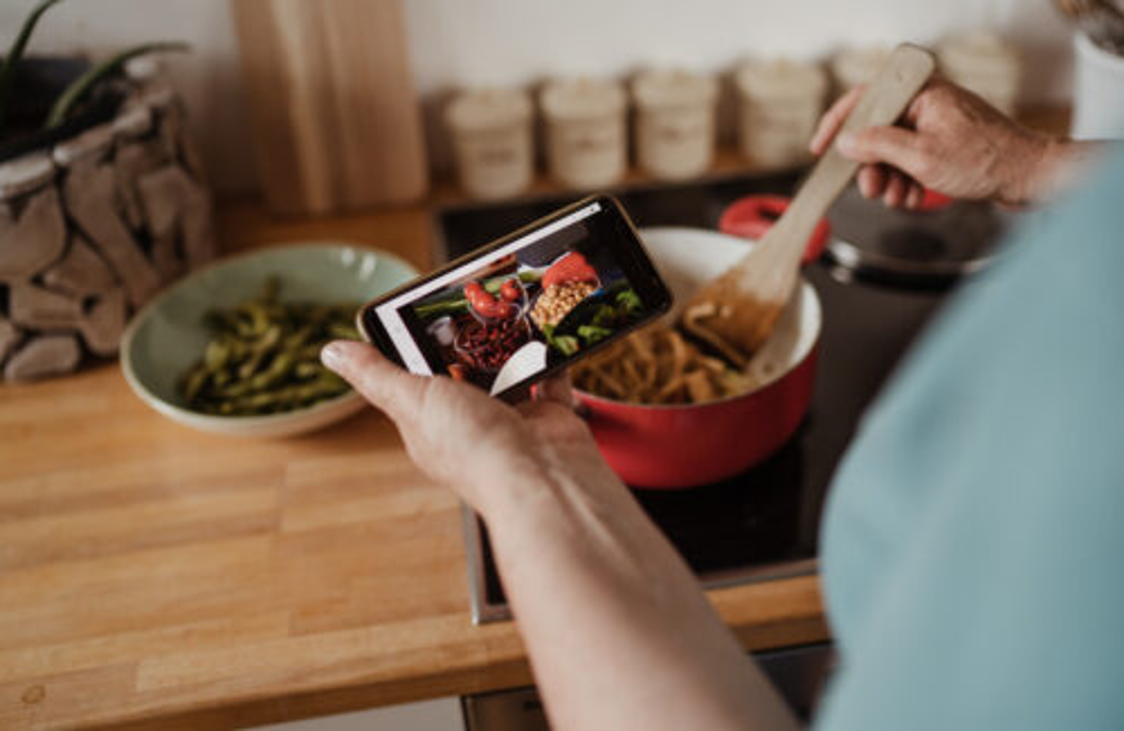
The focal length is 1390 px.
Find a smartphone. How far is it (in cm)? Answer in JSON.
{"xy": [524, 302], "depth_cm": 79.9}
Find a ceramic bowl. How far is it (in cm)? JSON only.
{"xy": [230, 286], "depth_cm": 100.1}
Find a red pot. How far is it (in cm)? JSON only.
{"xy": [715, 421], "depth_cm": 82.5}
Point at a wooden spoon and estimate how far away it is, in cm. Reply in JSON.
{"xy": [785, 241], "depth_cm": 92.0}
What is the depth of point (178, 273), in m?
1.00
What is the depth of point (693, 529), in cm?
85.5
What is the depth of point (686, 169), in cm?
114.4
